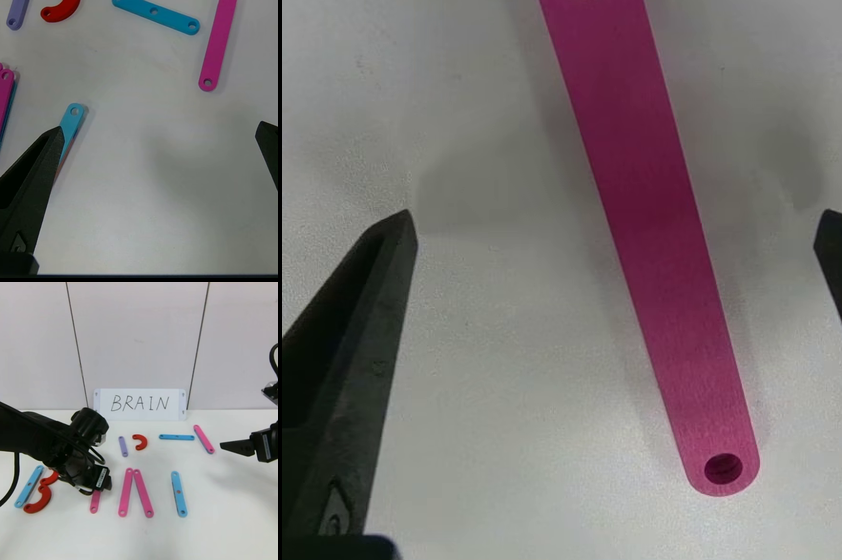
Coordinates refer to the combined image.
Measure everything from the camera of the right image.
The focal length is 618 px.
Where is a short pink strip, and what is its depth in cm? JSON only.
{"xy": [645, 204], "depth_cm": 12.4}
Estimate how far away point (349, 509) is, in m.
0.079
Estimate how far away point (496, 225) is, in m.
0.131
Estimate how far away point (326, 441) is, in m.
0.073
